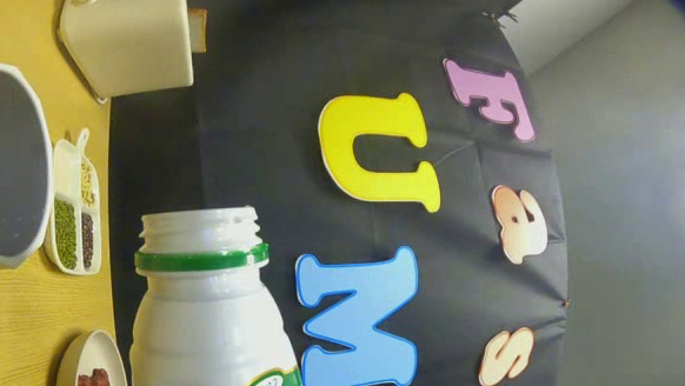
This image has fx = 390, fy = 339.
### Need depth of the white plastic bottle at [219, 365] from the camera. Measure in meters. Just the number.
0.079

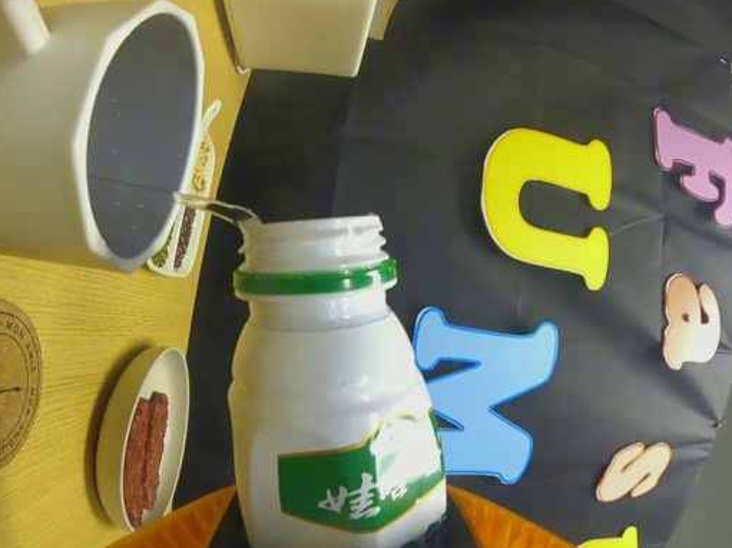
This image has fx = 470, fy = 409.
### Need depth of the cup at [23, 133] from the camera. Measure in meters. Just the number.
0.080

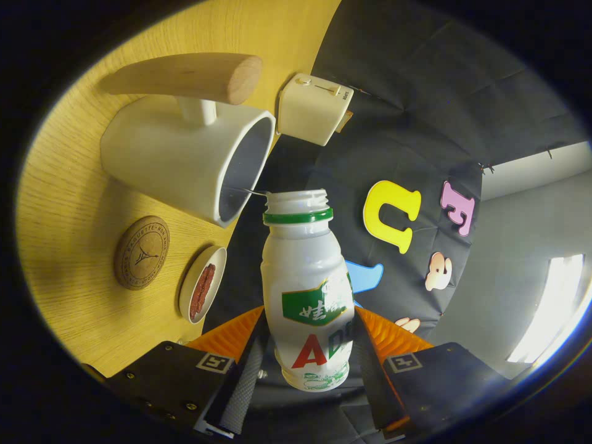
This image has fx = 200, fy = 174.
### Need depth of the uncapped bottle at [308, 283] from the camera. Measure in meters. Just the number.
0.096

